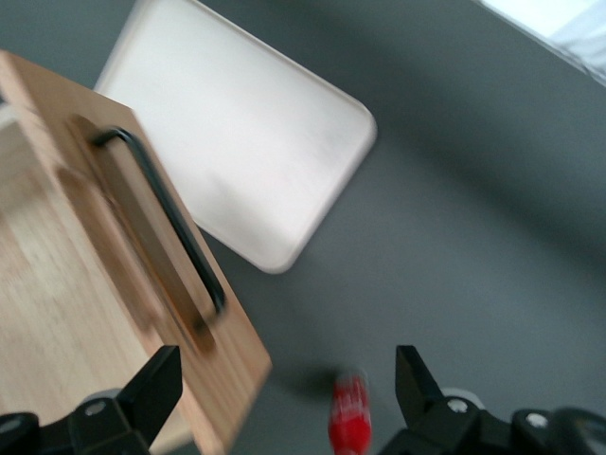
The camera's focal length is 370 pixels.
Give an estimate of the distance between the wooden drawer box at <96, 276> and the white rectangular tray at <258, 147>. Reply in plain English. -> Around 29 centimeters, point to point.
